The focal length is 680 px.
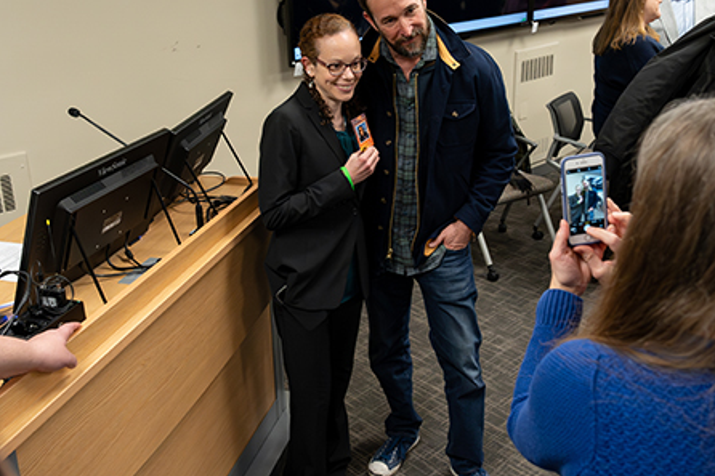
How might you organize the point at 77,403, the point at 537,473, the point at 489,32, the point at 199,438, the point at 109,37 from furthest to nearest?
the point at 489,32 > the point at 109,37 > the point at 537,473 > the point at 199,438 > the point at 77,403

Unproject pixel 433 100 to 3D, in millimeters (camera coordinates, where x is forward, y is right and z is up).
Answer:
(1925, 216, 392)

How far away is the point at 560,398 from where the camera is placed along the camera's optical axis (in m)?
0.87

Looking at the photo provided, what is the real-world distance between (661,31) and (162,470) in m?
3.38

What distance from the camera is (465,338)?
2107 millimetres

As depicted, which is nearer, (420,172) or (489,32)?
(420,172)

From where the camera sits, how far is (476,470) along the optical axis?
225 centimetres

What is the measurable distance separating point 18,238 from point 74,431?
1.09 metres

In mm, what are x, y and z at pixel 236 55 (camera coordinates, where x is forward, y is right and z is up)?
(3334, -600, 907)

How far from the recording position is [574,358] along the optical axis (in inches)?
34.0

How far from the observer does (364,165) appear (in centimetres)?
186

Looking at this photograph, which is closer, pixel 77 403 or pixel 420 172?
pixel 77 403

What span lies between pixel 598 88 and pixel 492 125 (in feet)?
4.91

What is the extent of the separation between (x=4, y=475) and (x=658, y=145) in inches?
30.0

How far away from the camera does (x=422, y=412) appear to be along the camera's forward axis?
8.80 feet

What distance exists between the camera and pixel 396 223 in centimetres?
207

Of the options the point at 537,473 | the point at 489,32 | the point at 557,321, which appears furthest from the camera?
the point at 489,32

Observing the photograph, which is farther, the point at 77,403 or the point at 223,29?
the point at 223,29

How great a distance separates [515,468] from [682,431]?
1.70 meters

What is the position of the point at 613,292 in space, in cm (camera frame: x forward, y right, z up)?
(88, 33, -7)

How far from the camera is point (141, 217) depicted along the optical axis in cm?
187

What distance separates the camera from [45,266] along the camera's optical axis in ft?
4.97

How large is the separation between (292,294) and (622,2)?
86.4 inches
